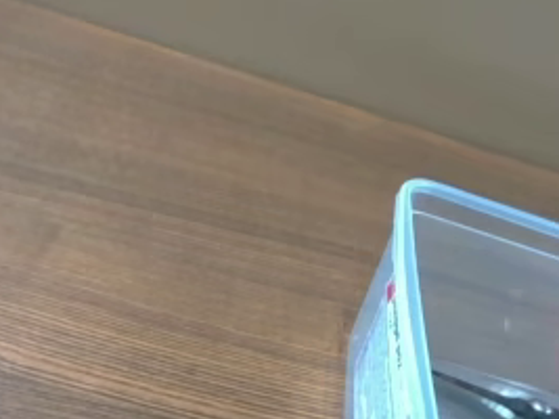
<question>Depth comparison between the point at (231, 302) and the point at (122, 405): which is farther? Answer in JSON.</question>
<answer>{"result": "point at (231, 302)"}</answer>
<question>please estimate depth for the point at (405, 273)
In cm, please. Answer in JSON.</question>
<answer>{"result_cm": 26}</answer>
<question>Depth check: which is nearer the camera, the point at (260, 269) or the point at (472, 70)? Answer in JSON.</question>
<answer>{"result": "point at (260, 269)"}</answer>
